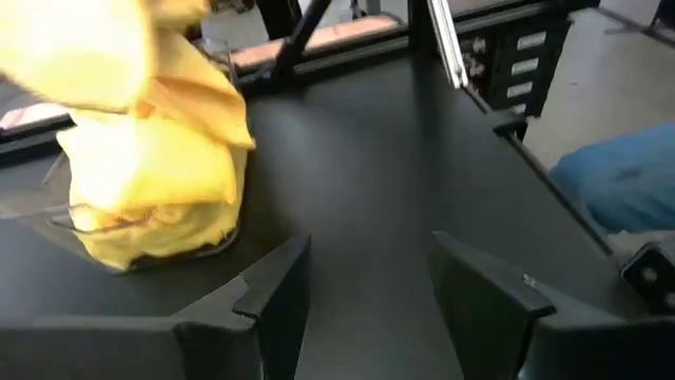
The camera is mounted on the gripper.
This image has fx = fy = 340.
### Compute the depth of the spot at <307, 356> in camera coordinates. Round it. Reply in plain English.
The z-distance from the camera to the spot at <307, 356> is 25 centimeters.

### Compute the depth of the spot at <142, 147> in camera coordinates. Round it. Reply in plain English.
The z-distance from the camera to the spot at <142, 147> is 23 centimeters.

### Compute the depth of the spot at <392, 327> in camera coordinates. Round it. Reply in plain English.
The z-distance from the camera to the spot at <392, 327> is 25 centimeters.

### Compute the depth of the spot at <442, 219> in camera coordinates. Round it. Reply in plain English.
The z-distance from the camera to the spot at <442, 219> is 31 centimeters.

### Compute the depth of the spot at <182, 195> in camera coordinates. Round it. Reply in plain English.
The z-distance from the camera to the spot at <182, 195> is 24 centimeters.

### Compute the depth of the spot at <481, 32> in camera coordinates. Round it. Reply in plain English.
The z-distance from the camera to the spot at <481, 32> is 51 centimeters.

